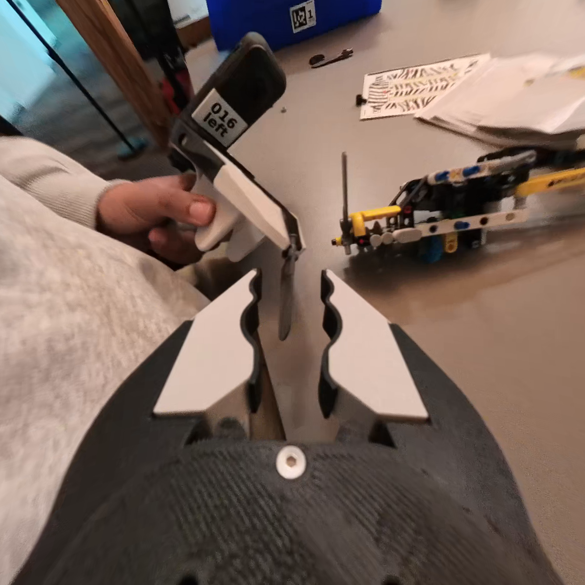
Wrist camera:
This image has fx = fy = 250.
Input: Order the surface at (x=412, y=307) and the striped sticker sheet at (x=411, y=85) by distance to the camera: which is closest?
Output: the surface at (x=412, y=307)
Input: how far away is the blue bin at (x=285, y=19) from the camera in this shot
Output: 15.9 inches
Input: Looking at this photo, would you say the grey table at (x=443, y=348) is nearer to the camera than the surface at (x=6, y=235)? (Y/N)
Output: N
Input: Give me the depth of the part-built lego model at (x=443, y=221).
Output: 6.5 inches
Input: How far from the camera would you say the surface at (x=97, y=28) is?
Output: 47.8 inches
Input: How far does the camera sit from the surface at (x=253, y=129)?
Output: 13.6 inches
